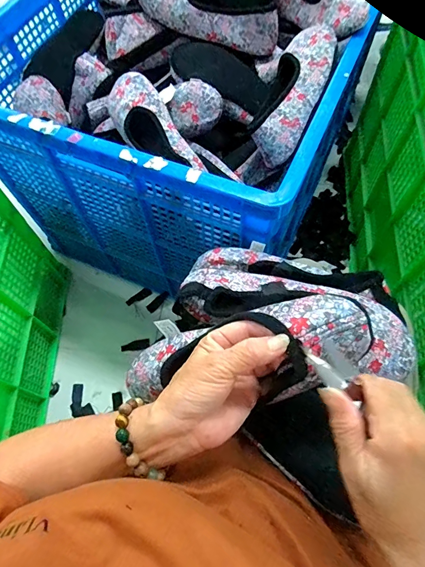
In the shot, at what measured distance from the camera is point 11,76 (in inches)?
30.90

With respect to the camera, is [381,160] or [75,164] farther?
[381,160]

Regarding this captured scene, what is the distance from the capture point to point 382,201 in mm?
870

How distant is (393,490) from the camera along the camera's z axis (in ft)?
0.752

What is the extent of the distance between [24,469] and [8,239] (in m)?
0.597

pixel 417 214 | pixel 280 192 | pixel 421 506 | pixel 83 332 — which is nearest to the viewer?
pixel 421 506

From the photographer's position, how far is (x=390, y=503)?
0.755 ft

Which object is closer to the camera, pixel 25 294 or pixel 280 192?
pixel 280 192

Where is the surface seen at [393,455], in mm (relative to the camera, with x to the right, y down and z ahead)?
(112, 106, 231)

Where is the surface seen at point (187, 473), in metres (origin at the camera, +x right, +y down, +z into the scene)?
(-0.021, 0.157, 0.311)

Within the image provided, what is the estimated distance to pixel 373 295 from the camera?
18.27 inches

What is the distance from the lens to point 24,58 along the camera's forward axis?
0.800 m

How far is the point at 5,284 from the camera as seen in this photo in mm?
756

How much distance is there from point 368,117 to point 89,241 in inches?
32.95

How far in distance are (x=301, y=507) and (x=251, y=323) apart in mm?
176

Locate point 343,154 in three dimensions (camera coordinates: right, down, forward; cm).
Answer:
(43.5, -42.7, 124.2)

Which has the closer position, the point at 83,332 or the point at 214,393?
the point at 214,393

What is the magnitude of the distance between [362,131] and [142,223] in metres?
0.759

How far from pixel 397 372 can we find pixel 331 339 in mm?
177

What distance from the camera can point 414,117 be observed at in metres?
0.732

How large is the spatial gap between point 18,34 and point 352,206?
95.0 cm

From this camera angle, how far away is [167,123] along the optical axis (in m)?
0.621

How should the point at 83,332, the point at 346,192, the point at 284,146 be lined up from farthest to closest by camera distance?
the point at 346,192 → the point at 83,332 → the point at 284,146
